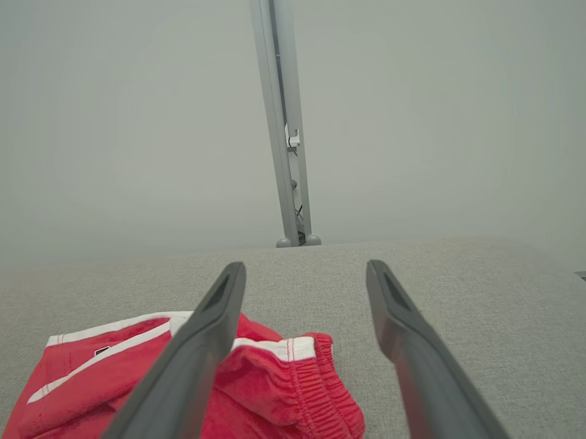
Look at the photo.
depth check: the spot at pixel [232, 58] beyond the spot at pixel [326, 230]? (yes/no) No
depth check: the spot at pixel [575, 92] beyond the spot at pixel [407, 310]? (yes/no) Yes
Estimate the camera's range to the spot at pixel [370, 116]. Use a full sentence. In camera coordinates, the spot at pixel [370, 116] has a depth of 655 millimetres.
camera to the spot at pixel [584, 85] distance pls
Use a full sentence. The camera is separated from the spot at pixel [584, 85] by 599 millimetres.
Estimate the camera's range to the spot at pixel [187, 125]. Use a full sentence. The camera depth at the spot at pixel [187, 125] is 677 millimetres.
